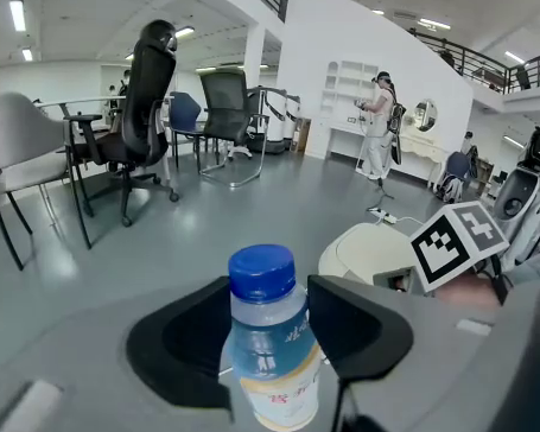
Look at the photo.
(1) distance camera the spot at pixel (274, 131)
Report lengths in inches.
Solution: That's 106.2 in.
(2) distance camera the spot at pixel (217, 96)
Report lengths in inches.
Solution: That's 51.7 in.
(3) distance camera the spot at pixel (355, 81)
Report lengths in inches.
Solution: That's 102.9 in.
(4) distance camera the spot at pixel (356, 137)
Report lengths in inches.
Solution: That's 126.8 in.
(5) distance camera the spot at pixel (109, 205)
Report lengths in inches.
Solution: That's 40.9 in.
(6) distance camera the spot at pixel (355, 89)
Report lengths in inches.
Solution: That's 106.1 in.
